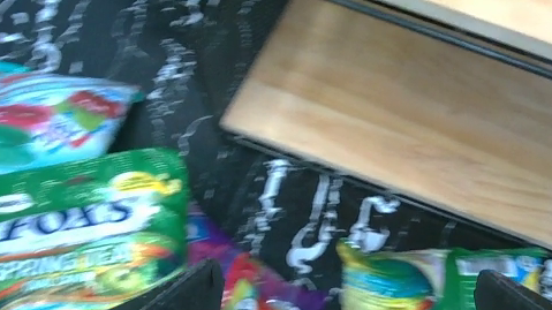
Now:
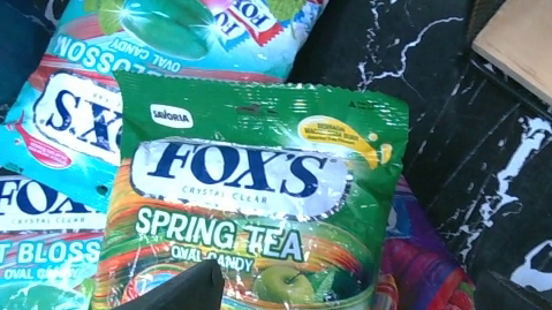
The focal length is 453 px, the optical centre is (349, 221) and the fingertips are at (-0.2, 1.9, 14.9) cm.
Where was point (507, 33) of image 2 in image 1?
[242, 115]
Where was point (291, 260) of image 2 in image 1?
[122, 262]
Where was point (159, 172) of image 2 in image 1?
[7, 237]
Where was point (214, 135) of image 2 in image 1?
[48, 207]
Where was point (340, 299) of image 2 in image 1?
[162, 277]
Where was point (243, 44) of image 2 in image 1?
[62, 149]
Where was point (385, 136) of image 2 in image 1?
[171, 174]
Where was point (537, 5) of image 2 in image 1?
[254, 97]
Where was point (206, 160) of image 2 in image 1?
[45, 221]
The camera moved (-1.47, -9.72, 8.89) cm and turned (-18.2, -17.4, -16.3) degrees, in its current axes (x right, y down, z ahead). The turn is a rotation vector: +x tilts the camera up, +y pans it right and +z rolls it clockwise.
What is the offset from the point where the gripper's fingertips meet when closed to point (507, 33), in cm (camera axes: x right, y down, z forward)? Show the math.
Same point in image 1: (242, 115)
Lens distortion: small
With the camera's turn undone = (242, 115) rotated by (18.2, 17.4, 16.3) degrees = (436, -61)
Shift in y = -61 - 33 = -94 px
Pixels from centre = -61 - 221 = -282 px
Depth = (focal length * move down - pixels from centre * move ahead) / shift = (453 * (-9.72) - (-282) * 8.89) / (-94) = (-4403.16 - (-2506.98)) / (-94) = -1896.18 / (-94) = 20.2 cm
Right of the camera = (x - centre x) * depth / focal length = (507 - 349) * 20.2 / 453 = 7.0 cm
Down from the camera = (y - centre y) * depth / focal length = (33 - 221) * 20.2 / 453 = -8.4 cm
Offset = (right, down, depth) - fingertips = (7.0, -8.4, 20.2) - (-0.2, 1.9, 14.9) = (7.2, -10.3, 5.3) cm
Is that point where the fingertips would close? no
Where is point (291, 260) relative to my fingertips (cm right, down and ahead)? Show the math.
Same point in image 1: (122, 262)
Lens distortion: small
With the camera's turn undone = (122, 262) rotated by (18.2, 17.4, 16.3) degrees = (287, 76)
Shift in y = 76 - 260 = -184 px
Pixels from centre = 76 - 221 = -145 px
Depth = (focal length * move down - pixels from centre * move ahead) / shift = (453 * (-9.72) - (-145) * 8.89) / (-184) = (-4403.16 - (-1289.05)) / (-184) = -3114.11 / (-184) = 16.9 cm
Right of the camera = (x - centre x) * depth / focal length = (291 - 349) * 16.9 / 453 = -2.2 cm
Down from the camera = (y - centre y) * depth / focal length = (260 - 221) * 16.9 / 453 = 1.5 cm
Offset = (right, down, depth) - fingertips = (-2.2, 1.5, 16.9) - (-0.2, 1.9, 14.9) = (-2.0, -0.4, 2.0) cm
Is that point where the fingertips would close? no
